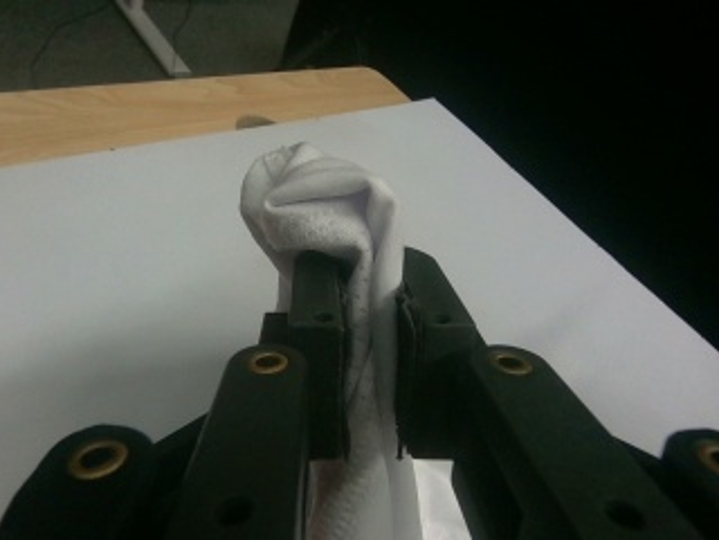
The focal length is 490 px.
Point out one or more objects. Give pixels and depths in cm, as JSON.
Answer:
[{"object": "white fabric", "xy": [333, 214], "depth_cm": 9.8}]

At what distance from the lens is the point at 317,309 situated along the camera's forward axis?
0.267 ft

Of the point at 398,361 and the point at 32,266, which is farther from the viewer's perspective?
the point at 32,266

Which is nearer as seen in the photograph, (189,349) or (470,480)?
(470,480)

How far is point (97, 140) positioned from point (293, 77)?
0.25 m

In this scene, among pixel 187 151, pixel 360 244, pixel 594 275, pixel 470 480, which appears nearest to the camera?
pixel 470 480

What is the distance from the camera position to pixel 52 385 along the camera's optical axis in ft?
0.70

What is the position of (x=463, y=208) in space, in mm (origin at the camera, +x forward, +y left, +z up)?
(464, -96, 57)

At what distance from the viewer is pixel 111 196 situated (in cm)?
29.4

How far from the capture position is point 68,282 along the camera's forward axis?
247 millimetres

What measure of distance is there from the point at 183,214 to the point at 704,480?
0.30m

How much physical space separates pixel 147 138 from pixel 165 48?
1.32 metres

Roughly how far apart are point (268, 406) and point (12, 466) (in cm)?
19.2

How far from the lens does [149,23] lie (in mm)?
1502

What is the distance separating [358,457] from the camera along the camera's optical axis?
0.09 m

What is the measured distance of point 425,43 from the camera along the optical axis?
3.945 feet

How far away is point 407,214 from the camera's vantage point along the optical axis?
0.42 m

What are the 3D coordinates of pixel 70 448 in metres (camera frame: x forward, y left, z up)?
(0.054, 0.034, -0.021)
